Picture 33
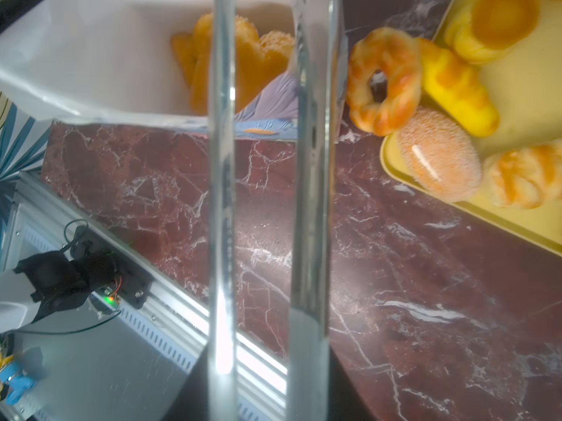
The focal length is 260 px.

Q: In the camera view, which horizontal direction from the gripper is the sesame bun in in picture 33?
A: right
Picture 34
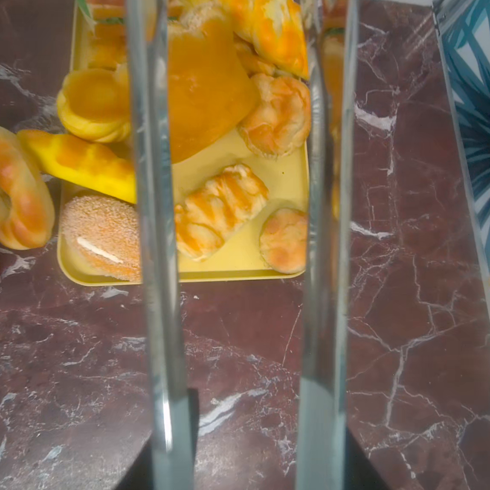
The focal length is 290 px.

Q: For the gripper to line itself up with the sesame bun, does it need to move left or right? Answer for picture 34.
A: left
